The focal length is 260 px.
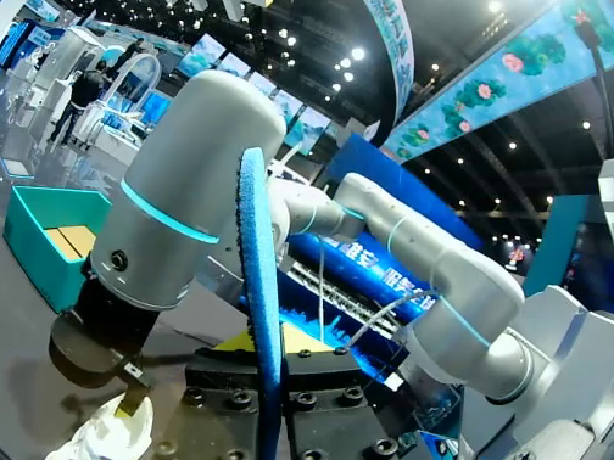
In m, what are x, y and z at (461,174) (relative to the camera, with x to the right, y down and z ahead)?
(3.964, -1.401, 5.648)

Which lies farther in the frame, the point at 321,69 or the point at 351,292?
the point at 321,69

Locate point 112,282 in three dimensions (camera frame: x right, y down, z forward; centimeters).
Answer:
(-14.2, 3.9, 14.7)

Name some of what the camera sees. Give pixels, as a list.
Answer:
- insole (258, 246)

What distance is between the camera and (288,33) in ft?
14.706

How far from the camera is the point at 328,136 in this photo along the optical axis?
6.351 meters

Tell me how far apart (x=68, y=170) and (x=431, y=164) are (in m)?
7.645

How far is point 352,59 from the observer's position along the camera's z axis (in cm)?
423.2

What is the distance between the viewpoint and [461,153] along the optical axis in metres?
5.000

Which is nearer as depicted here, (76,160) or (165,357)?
(165,357)

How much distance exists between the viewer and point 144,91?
4.450 metres

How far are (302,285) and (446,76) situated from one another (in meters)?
4.419

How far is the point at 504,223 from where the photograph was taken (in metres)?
5.446

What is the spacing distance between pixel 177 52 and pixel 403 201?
7186 mm

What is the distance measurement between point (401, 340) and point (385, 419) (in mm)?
859

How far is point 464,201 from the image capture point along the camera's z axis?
248.17 inches

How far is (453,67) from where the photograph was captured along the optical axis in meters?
3.295
